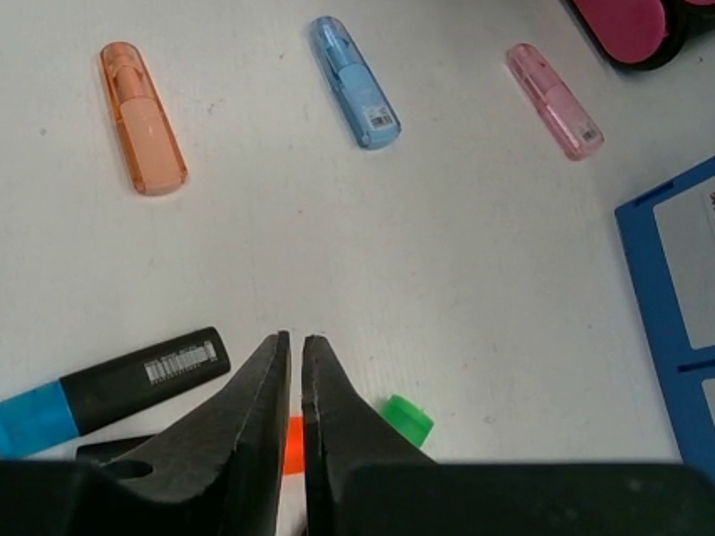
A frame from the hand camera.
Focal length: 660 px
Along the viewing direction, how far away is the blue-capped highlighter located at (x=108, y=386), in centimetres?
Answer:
28.0 cm.
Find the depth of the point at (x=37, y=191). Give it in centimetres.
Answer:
30.9 cm.
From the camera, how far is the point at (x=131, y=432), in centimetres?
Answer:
28.9 cm.
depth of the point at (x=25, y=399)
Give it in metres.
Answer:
0.270 m.
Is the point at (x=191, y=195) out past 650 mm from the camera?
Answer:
No.
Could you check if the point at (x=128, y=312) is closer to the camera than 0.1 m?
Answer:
No.
